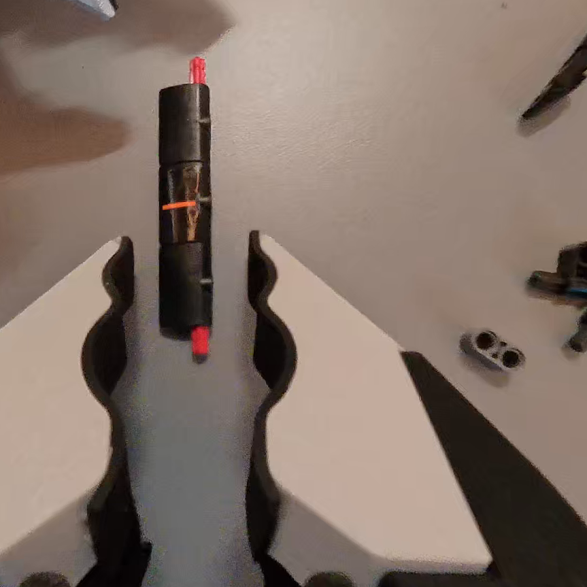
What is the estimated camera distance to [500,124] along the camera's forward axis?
0.579 feet

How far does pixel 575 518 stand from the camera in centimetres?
7.5

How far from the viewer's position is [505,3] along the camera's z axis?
0.593 ft

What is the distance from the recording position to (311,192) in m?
0.168

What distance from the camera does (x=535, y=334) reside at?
0.170m

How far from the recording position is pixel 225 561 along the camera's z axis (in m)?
0.153

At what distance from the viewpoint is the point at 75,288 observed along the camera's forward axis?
0.337ft

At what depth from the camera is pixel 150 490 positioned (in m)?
0.152

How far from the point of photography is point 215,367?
159 mm
